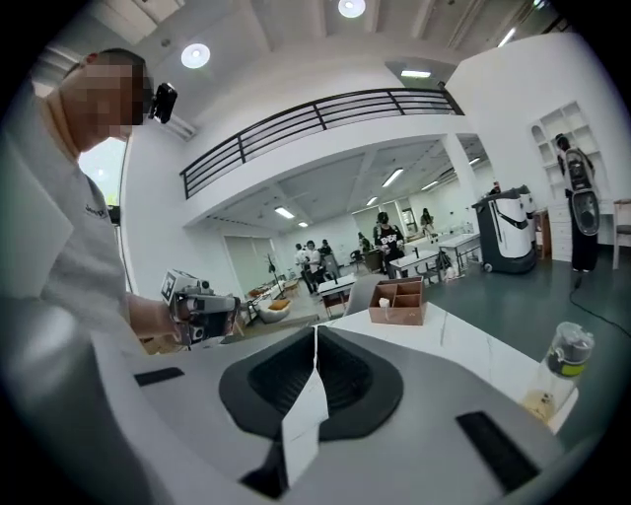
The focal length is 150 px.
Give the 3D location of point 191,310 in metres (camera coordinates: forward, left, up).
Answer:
(0.219, 0.233, -0.106)

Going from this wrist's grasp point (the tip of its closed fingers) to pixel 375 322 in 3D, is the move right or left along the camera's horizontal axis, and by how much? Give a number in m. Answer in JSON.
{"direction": "right", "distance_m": 0.228}

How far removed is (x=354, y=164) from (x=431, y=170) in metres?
3.548

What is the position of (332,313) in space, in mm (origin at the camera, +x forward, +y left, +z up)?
(2511, -277, -1053)

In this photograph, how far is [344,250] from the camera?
5.376 meters

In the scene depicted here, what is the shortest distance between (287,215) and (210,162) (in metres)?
2.298

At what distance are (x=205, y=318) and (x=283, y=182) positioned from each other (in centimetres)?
306.7

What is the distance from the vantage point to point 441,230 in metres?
5.245

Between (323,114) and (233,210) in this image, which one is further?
(233,210)

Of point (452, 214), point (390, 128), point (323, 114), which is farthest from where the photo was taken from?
point (452, 214)

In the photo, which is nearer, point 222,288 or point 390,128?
point 390,128

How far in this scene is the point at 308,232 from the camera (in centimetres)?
559.6

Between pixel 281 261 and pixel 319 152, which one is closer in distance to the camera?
pixel 319 152

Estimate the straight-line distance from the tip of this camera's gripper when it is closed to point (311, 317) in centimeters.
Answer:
287.5

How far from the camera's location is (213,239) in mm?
3139

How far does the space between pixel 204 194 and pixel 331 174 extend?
259.4 cm

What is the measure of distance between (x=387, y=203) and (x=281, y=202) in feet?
13.013

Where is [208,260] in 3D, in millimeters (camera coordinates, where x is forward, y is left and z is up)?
(2823, 2354, -164)

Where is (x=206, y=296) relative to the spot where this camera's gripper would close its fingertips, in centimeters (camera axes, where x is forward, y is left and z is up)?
(11.7, 18.8, -2.3)

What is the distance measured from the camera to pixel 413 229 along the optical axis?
17.023 ft

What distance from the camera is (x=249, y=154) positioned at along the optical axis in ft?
7.350

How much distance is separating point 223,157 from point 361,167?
112.02 inches

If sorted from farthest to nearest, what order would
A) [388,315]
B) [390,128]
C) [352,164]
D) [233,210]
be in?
[233,210]
[352,164]
[390,128]
[388,315]

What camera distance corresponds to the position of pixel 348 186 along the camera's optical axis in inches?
161.96

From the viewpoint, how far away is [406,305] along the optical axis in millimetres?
481

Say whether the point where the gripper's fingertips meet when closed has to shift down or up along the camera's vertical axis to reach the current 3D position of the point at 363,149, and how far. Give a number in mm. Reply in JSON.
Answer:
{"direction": "up", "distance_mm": 1663}

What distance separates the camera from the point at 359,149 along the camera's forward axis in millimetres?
1968
